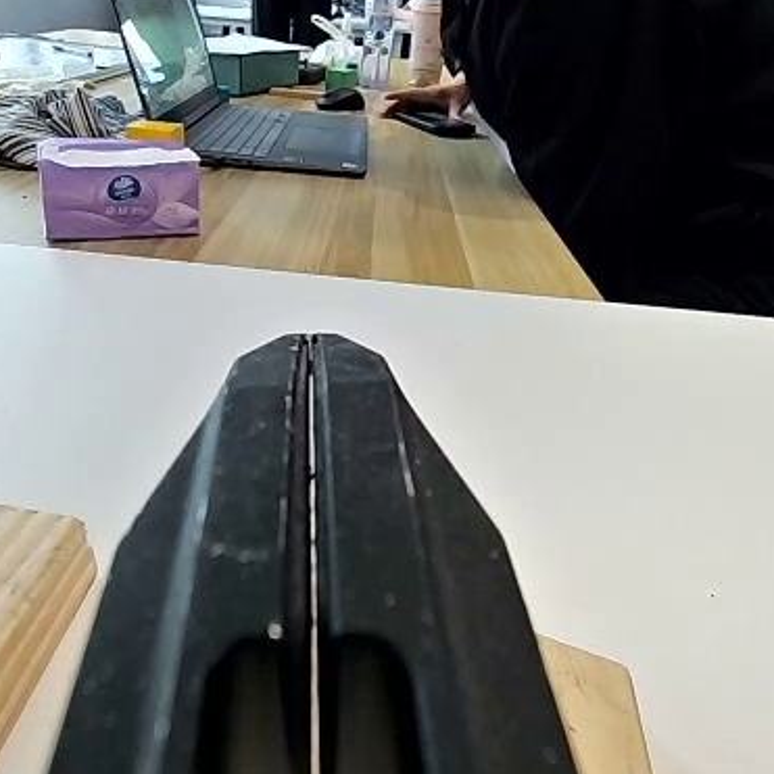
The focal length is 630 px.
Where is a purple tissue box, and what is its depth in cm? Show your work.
Pixel: (109, 188)
Edges: (42, 188), (197, 188)
Size in the image = 197 - 42 = 155 px
Real size ≈ 11.9 cm
Depth = focal length × real size / size in the image = 630 × 11.9 / 155 = 48.4 cm
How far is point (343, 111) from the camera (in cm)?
111.9
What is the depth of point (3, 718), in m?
0.16
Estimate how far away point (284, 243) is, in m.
0.56
